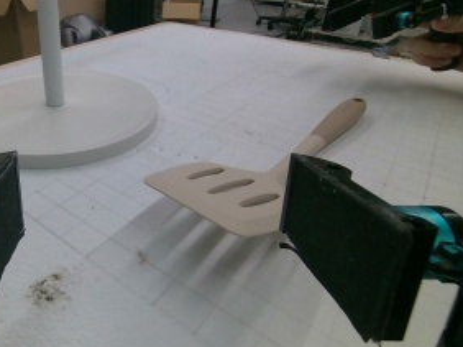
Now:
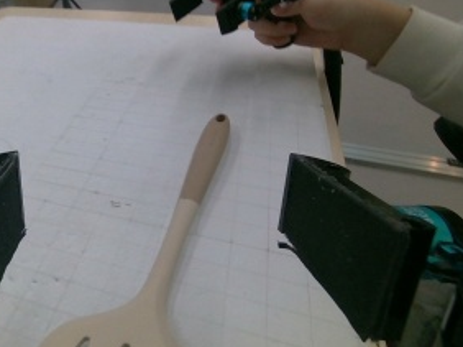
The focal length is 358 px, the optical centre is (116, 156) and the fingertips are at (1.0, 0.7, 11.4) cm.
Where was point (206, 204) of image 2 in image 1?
[330, 148]
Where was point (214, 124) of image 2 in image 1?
[350, 102]
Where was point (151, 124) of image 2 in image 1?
[289, 99]
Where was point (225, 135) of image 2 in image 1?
[360, 112]
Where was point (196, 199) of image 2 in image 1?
[324, 140]
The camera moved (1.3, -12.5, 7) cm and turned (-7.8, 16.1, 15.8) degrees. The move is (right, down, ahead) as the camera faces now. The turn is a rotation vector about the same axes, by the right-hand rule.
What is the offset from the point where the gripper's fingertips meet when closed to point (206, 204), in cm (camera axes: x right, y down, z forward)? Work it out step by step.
Match in image 1: (330, 148)
Lens distortion: small
Corrected for the turn = (330, 148) rotated by (7.8, -16.1, -15.8) degrees = (199, 63)
Shift in y = 63 - 204 = -141 px
Pixels from centre = 63 - 156 = -93 px
Depth = (focal length * move down - pixels from centre * move ahead) / shift = (358 * (-12.5) - (-93) * 7) / (-141) = (-4475 - (-651)) / (-141) = -3824 / (-141) = 27.1 cm
Right of the camera = (x - centre x) * depth / focal length = (206 - 116) * 27.1 / 358 = 6.8 cm
Down from the camera = (y - centre y) * depth / focal length = (204 - 156) * 27.1 / 358 = 3.6 cm
Offset = (right, down, depth) - fingertips = (6.8, 3.6, 27.1) - (1.0, 0.7, 11.4) = (5.8, 2.9, 15.7) cm
Would closing now pinch that exact spot? no
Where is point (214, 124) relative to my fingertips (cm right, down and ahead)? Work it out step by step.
Match in image 1: (350, 102)
Lens distortion: small
Corrected for the turn = (350, 102) rotated by (7.8, -16.1, -15.8) degrees = (206, 17)
Shift in y = 17 - 124 = -107 px
Pixels from centre = 17 - 156 = -139 px
Depth = (focal length * move down - pixels from centre * move ahead) / shift = (358 * (-12.5) - (-139) * 7) / (-107) = (-4475 - (-973)) / (-107) = -3502 / (-107) = 32.7 cm
Right of the camera = (x - centre x) * depth / focal length = (214 - 116) * 32.7 / 358 = 9.0 cm
Down from the camera = (y - centre y) * depth / focal length = (124 - 156) * 32.7 / 358 = -2.9 cm
Offset = (right, down, depth) - fingertips = (9.0, -2.9, 32.7) - (1.0, 0.7, 11.4) = (8.0, -3.6, 21.3) cm
Would closing now pinch that exact spot? no
